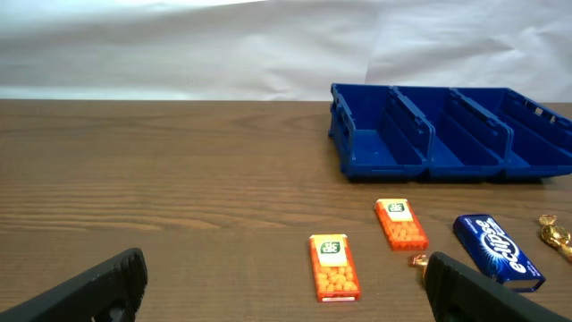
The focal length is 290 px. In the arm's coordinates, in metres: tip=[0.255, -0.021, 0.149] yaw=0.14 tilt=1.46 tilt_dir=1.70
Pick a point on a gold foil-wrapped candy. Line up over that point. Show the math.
Gold foil-wrapped candy: at (555, 235)
Spot straight below the gripper: below the picture
Error right in the picture ≈ 0.289 m
Error up in the picture ≈ 0.170 m
Picture right, in the arm's axes = (cos(yaw), sin(yaw)) = (cos(0.14), sin(0.14)) = (0.990, 0.140)
Picture up, in the arm's axes = (-sin(yaw), cos(yaw)) = (-0.140, 0.990)
Move = error right · picture right + error up · picture up = 0.289 · (0.990, 0.140) + 0.170 · (-0.140, 0.990) = (0.262, 0.209) m
Goal = tip + move = (0.255, -0.021) + (0.262, 0.209) = (0.517, 0.188) m
Length of the move = √(0.262² + 0.209²) = 0.335 m
Lined up before moving (within 0.02 m)? 0.335 ≥ 0.02, so no
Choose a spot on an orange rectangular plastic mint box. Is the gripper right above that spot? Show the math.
Orange rectangular plastic mint box: at (332, 259)
Spot straight below the gripper: below the picture
Error right in the picture ≈ 0.048 m
Error up in the picture ≈ 0.118 m
Picture right, in the arm's axes = (cos(yaw), sin(yaw)) = (cos(0.14), sin(0.14)) = (0.990, 0.140)
Picture up, in the arm's axes = (-sin(yaw), cos(yaw)) = (-0.140, 0.990)
Move = error right · picture right + error up · picture up = 0.048 · (0.990, 0.140) + 0.118 · (-0.140, 0.990) = (0.031, 0.124) m
Goal = tip + move = (0.255, -0.021) + (0.031, 0.124) = (0.286, 0.103) m
Length of the move = √(0.031² + 0.124²) = 0.128 m
Lined up (within 0.02 m)? 0.128 ≥ 0.02, so no
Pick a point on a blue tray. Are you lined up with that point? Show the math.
Blue tray: at (433, 132)
Spot straight below the gripper: below the picture
Error right in the picture ≈ 0.175 m
Error up in the picture ≈ 0.264 m
Picture right, in the arm's axes = (cos(yaw), sin(yaw)) = (cos(0.14), sin(0.14)) = (0.990, 0.140)
Picture up, in the arm's axes = (-sin(yaw), cos(yaw)) = (-0.140, 0.990)
Move = error right · picture right + error up · picture up = 0.175 · (0.990, 0.140) + 0.264 · (-0.140, 0.990) = (0.136, 0.286) m
Goal = tip + move = (0.255, -0.021) + (0.136, 0.286) = (0.391, 0.265) m
Length of the move = √(0.136² + 0.286²) = 0.317 m
Lined up (within 0.02 m)? 0.317 ≥ 0.02, so no
